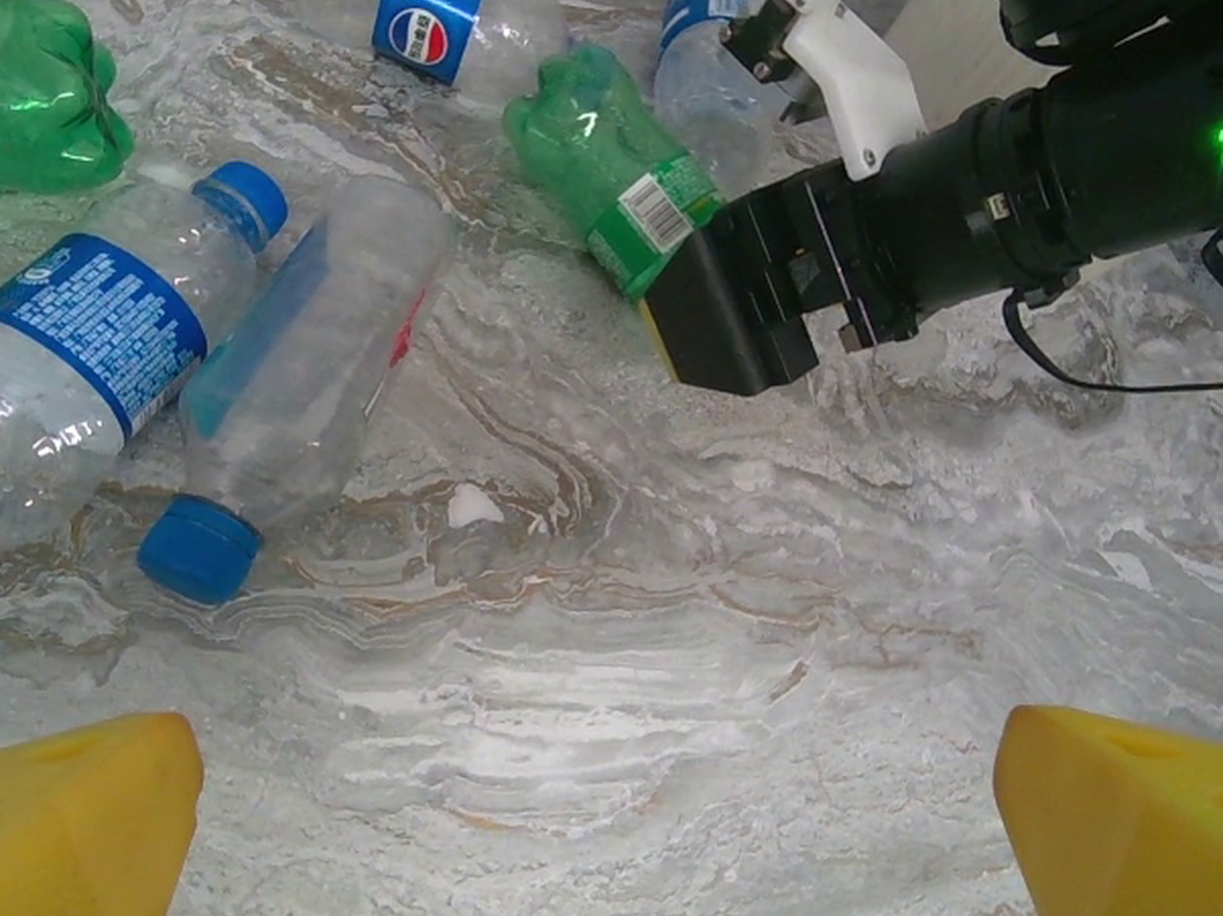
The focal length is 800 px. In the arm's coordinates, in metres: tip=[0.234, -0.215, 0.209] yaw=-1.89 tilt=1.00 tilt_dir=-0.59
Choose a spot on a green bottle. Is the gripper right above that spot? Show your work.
Green bottle: pixel (588, 141)
Where the gripper would land: (367, 837)
Gap right in the image ~ 0.050 m
Gap up in the image ~ 0.269 m
Image right, in the arm's axes = (cos(yaw), sin(yaw)) = (cos(-1.89), sin(-1.89)) = (-0.314, -0.949)
Image up, in the arm's axes = (-sin(yaw), cos(yaw)) = (0.949, -0.314)
Move = gap right * image right + gap up * image up = 0.050 * (-0.314, -0.949) + 0.269 * (0.949, -0.314) = (0.240, -0.132) m
Goal = tip + move = (0.234, -0.215) + (0.240, -0.132) = (0.474, -0.347) m
Distance to move = sqrt(0.240**2 + (-0.132)**2) = 0.274 m
Lined up (within 0.02 m)? 0.274 >= 0.02, so no
